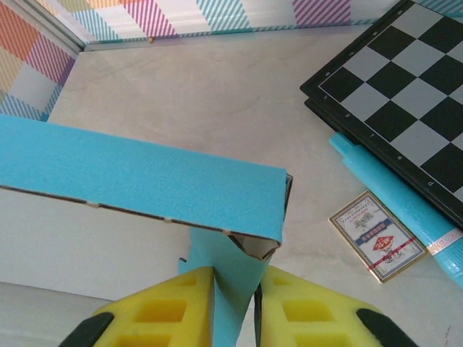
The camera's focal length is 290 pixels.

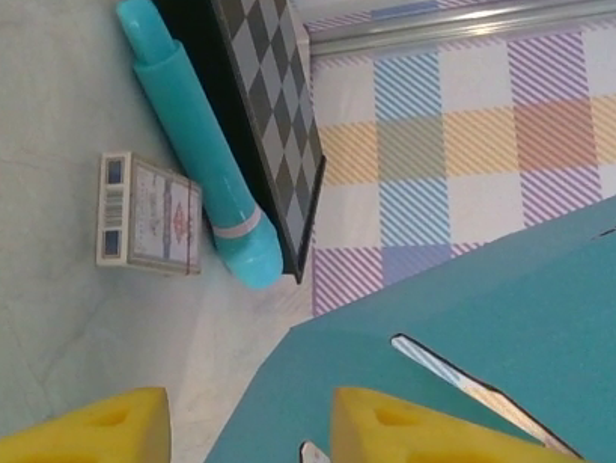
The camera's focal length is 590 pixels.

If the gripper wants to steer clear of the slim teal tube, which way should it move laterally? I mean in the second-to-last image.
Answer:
Left.
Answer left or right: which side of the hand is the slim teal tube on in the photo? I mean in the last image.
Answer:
Left.
